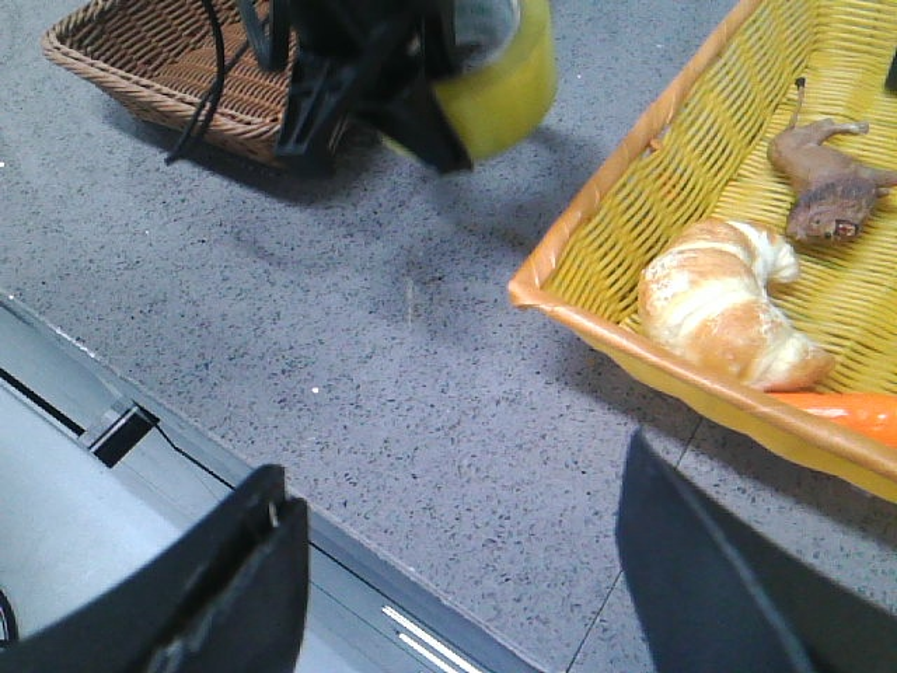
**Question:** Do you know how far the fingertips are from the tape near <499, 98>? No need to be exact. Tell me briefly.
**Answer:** Straight-line range from the fingertips to the tape near <499, 98>: 27 centimeters.

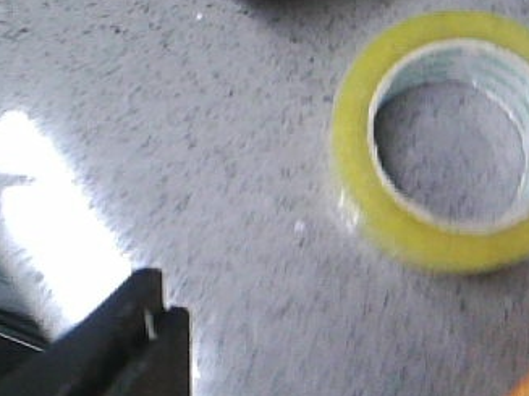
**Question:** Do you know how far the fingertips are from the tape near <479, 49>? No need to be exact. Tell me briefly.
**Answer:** Straight-line range from the fingertips to the tape near <479, 49>: 24 centimeters.

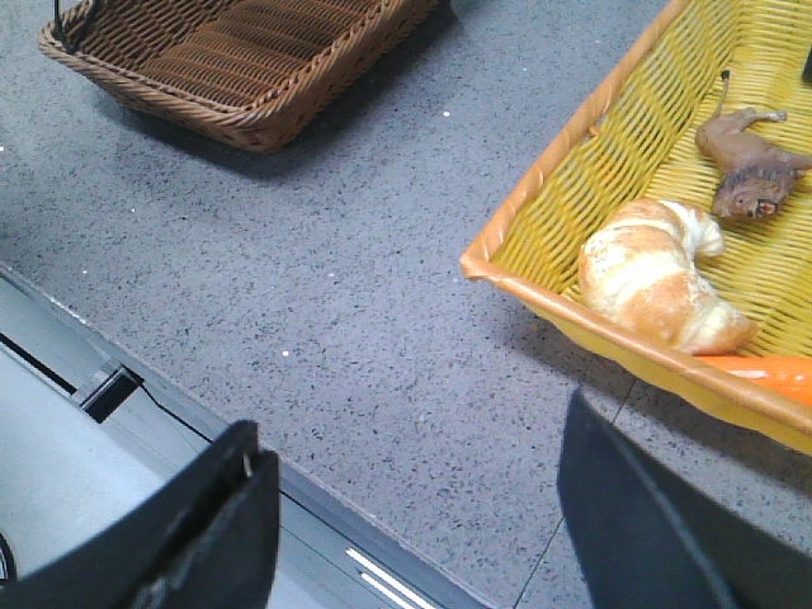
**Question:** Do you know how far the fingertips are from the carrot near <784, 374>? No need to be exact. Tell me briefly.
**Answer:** Straight-line range from the fingertips to the carrot near <784, 374>: 24 centimeters.

